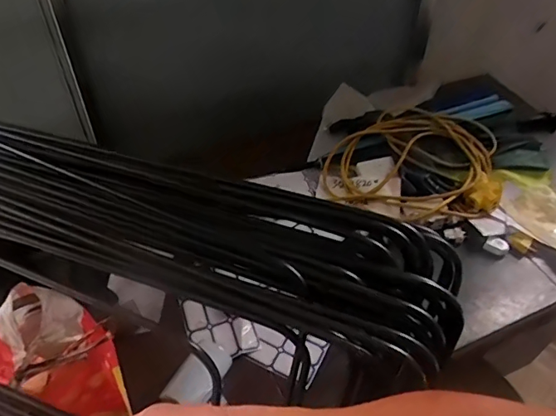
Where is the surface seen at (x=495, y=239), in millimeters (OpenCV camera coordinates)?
(450, 66, 1021)

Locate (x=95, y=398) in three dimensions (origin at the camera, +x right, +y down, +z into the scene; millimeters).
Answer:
(-224, 235, 610)

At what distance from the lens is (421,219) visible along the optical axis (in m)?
1.017

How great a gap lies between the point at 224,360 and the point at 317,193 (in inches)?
17.25

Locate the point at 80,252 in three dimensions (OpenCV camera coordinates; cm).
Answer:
(-22.8, 5.1, 57.2)

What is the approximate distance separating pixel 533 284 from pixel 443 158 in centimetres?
34.5

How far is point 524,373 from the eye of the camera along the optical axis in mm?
1615

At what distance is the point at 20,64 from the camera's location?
1.402 meters

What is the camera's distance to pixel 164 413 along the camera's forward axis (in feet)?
1.307

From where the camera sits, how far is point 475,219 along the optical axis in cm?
106.0

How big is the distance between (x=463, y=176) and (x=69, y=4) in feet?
3.103

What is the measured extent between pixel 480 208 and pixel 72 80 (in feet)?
3.229

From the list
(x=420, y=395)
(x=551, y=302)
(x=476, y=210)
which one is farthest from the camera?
(x=476, y=210)

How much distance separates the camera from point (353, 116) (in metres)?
1.253

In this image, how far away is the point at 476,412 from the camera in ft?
1.212

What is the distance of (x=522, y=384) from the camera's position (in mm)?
1614

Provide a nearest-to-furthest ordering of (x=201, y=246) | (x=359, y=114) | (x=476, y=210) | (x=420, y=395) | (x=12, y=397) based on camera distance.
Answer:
(x=420, y=395) < (x=12, y=397) < (x=201, y=246) < (x=476, y=210) < (x=359, y=114)

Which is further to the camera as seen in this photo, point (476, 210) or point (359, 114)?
point (359, 114)

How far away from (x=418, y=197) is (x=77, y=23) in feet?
2.725

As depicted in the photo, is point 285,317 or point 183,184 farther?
point 183,184

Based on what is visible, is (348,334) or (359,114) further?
(359,114)

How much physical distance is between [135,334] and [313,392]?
32.0 centimetres

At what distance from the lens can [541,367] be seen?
1.626 metres
